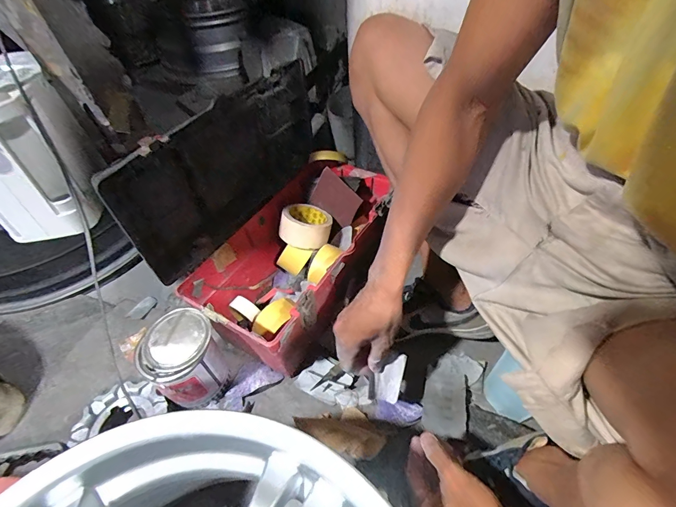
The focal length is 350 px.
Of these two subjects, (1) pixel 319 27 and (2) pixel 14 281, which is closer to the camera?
(2) pixel 14 281

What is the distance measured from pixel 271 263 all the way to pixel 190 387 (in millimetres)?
280

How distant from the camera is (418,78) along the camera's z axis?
43.2 cm

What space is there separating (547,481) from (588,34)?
0.366 metres

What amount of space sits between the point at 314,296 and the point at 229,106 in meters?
0.317

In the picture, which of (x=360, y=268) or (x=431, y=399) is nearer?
(x=431, y=399)

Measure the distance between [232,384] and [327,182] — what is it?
1.334ft

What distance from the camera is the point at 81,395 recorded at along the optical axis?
1.897 feet

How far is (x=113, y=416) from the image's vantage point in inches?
20.85

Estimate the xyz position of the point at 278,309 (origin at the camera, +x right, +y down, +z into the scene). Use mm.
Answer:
(-99, 93, 579)

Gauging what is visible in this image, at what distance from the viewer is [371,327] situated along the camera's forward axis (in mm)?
439

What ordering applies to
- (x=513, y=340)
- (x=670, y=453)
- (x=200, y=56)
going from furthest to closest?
(x=200, y=56) > (x=513, y=340) > (x=670, y=453)

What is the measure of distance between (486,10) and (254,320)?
0.504 meters

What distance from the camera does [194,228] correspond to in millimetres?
553

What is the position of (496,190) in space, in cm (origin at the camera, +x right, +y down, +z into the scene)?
(19.2, -7.6, 41.7)

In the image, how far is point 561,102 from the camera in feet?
0.859

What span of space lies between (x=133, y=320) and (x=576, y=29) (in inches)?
29.90

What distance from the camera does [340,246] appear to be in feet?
2.313

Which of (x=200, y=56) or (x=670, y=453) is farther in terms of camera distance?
(x=200, y=56)

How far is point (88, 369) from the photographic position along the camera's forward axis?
608 millimetres

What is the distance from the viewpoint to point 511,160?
40.6 cm

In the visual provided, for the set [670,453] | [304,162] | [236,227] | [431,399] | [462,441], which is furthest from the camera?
[304,162]

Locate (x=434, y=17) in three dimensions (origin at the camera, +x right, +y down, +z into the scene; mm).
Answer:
(131, -322, 472)
